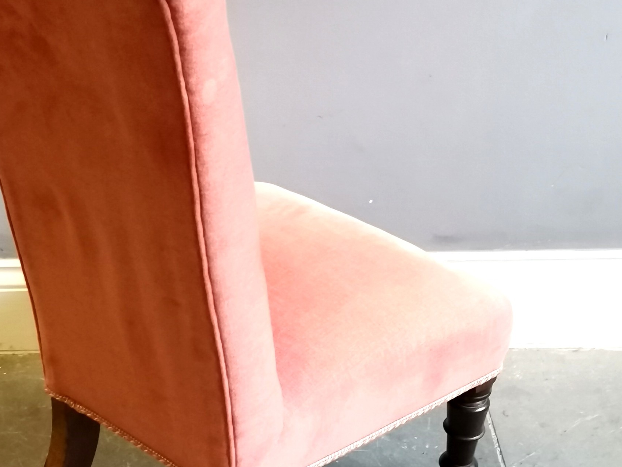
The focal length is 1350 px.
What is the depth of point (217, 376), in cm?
139.3
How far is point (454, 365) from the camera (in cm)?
160.3
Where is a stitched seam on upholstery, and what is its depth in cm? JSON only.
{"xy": [204, 260], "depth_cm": 131.3}
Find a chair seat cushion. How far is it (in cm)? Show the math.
Location: (361, 332)
Edge pixels: (325, 462), (383, 233)
Apparent size = √((383 − 325)² + (462 − 233)²) = 236 px
Physical size ≈ 27.5 cm
Depth = focal length × physical size / apparent size = 1350 × 27.5 / 236 = 157.3 cm
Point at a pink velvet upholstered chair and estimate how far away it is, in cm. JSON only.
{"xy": [159, 188], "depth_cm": 129.2}
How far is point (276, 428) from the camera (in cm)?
145.8
